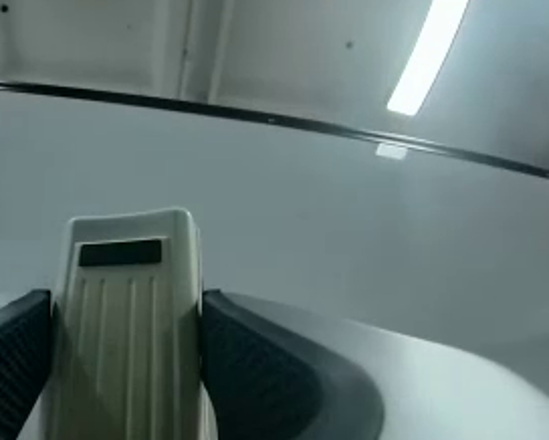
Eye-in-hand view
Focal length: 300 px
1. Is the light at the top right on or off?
The light is on and glowing brightly.
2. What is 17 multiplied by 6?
It is 102
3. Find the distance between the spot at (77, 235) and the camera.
Roughly 10.1 cm from the viewpoint.
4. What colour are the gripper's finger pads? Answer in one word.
Black
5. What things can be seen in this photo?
There is a pale ridged object held between two gripper fingers, a large smooth grey-white surface with a dark edge, and a bright strip light.
